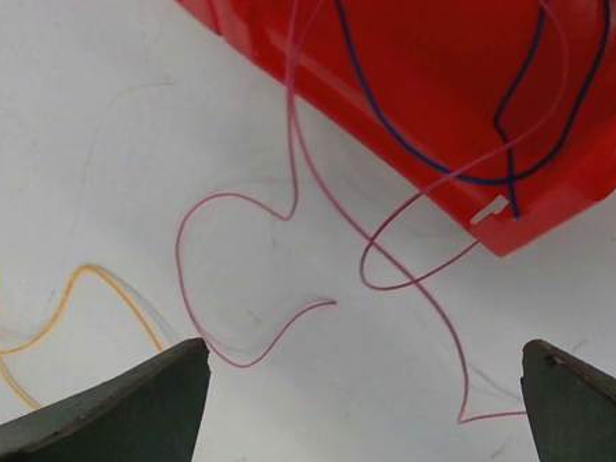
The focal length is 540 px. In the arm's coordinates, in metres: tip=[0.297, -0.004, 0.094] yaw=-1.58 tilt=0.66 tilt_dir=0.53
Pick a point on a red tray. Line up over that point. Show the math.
Red tray: pixel (442, 25)
Spot straight below the gripper: (439, 271)
Error right in the image ~ 0.000 m
Error up in the image ~ 0.090 m
Image right, in the arm's axes = (cos(yaw), sin(yaw)) = (cos(-1.58), sin(-1.58)) = (-0.009, -1.000)
Image up, in the arm's axes = (-sin(yaw), cos(yaw)) = (1.000, -0.009)
Move = error right * image right + error up * image up = 0.000 * (-0.009, -1.000) + 0.090 * (1.000, -0.009) = (0.090, -0.001) m
Goal = tip + move = (0.297, -0.004) + (0.090, -0.001) = (0.387, -0.005) m
Distance to move = sqrt(0.090**2 + (-0.001)**2) = 0.090 m
Already lined up (within 0.02 m)? 0.090 >= 0.02, so no
